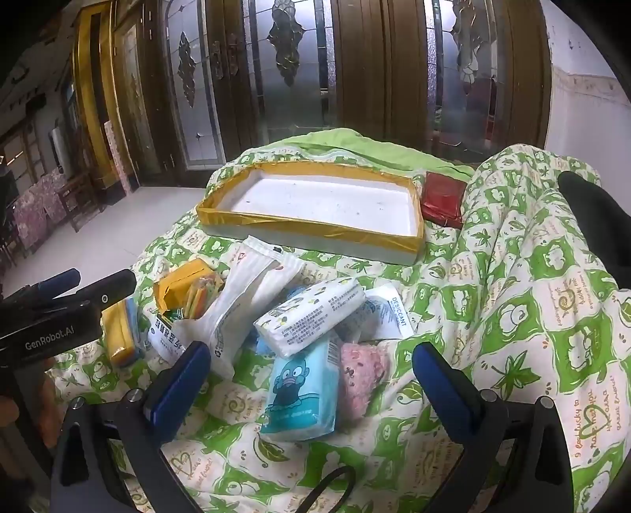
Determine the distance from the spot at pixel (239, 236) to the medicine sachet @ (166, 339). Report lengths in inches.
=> About 6.6 inches, straight-line.
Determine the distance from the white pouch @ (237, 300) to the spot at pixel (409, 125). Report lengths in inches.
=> About 43.1 inches, straight-line.
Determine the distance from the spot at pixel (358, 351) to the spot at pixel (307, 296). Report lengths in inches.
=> About 2.2 inches, straight-line.
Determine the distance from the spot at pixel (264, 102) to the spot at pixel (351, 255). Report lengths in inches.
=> About 49.7 inches, straight-line.
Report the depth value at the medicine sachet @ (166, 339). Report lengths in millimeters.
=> Estimated at 196 millimeters.
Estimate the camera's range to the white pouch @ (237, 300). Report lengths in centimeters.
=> Roughly 19.1 centimeters from the viewpoint.
